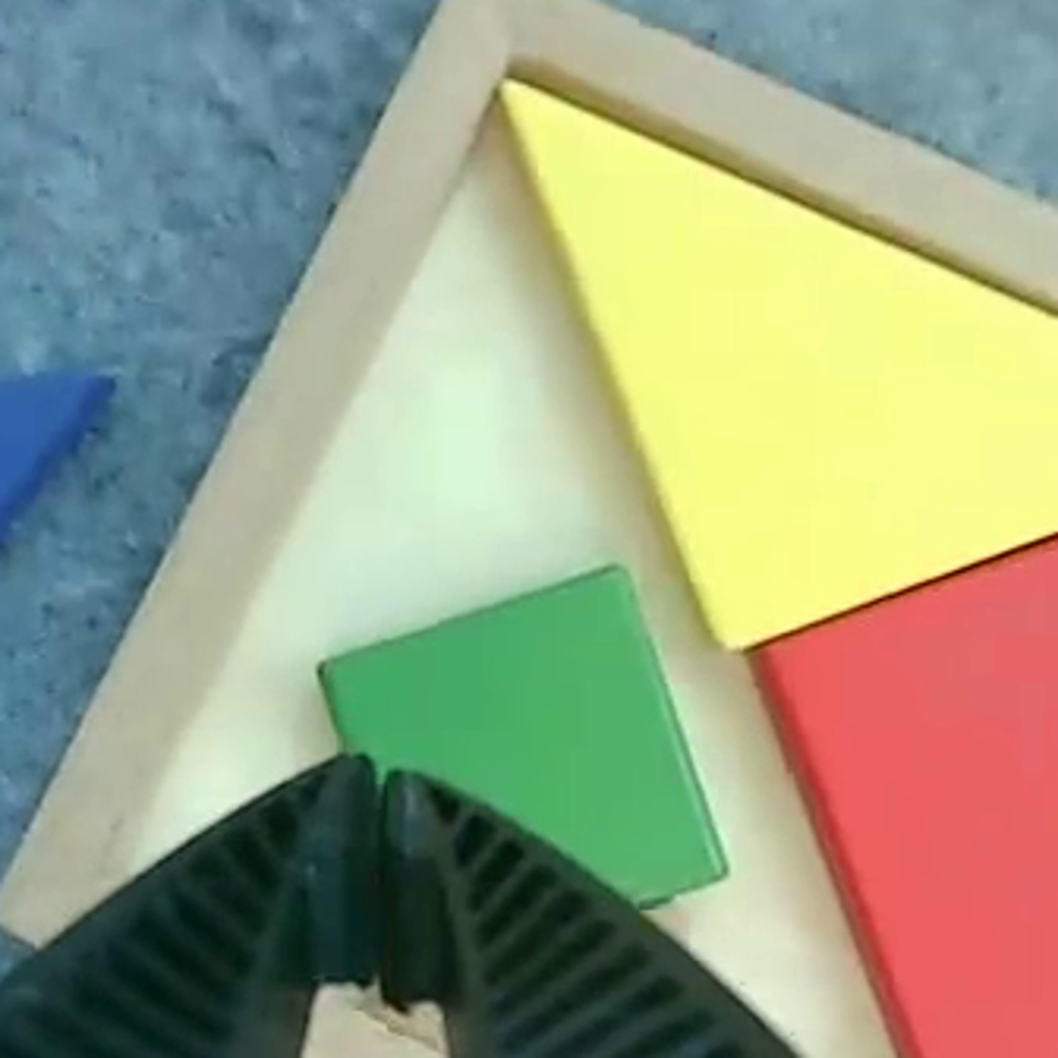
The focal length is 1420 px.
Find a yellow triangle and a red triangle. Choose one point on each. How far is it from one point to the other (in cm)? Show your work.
Yellow triangle: at (861, 423), depth: about 15.7 cm
Red triangle: at (1009, 735), depth: about 15.3 cm
Gap in the image plane: about 3.7 cm
Depth gap = 15.7 - 15.3 = 0.4 cm
Straight-line distance = sqrt(gap in the image plane^2 + depth gap^2) = sqrt(3.7^2 + 0.4^2) = 3.7 cm
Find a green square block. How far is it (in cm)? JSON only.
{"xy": [533, 703], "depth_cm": 15.3}
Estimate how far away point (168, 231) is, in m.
0.17
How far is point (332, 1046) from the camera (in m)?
0.15
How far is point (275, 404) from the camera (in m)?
0.16
